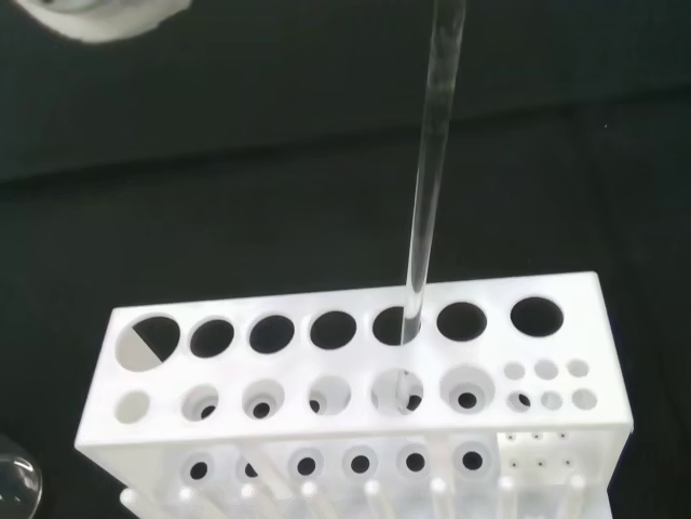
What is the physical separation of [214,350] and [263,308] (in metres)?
0.03

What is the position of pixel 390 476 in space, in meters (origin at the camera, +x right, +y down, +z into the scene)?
(0.021, 0.109, 0.334)

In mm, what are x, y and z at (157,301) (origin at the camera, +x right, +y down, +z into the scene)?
(-124, 27, 429)

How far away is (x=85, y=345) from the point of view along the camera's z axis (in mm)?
417

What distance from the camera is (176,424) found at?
11.00 inches

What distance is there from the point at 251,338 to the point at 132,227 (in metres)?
0.21

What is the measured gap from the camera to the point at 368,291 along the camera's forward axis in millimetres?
303

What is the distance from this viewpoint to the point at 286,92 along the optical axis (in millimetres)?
535

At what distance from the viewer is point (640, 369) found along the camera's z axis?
1.146 ft

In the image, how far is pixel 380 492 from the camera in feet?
0.88

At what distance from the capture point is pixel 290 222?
451mm

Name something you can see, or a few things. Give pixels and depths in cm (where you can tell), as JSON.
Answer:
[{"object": "glass rod", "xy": [429, 174]}, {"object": "white test tube rack", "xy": [357, 400], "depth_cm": 27.1}]

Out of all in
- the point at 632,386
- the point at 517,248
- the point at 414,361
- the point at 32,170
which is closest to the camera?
the point at 414,361

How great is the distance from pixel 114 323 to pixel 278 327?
7.8 cm

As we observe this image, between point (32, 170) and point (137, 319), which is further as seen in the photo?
point (32, 170)

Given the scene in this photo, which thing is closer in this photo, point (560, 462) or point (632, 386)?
point (560, 462)

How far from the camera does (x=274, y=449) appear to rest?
0.35m

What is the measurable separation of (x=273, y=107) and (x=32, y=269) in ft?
0.70
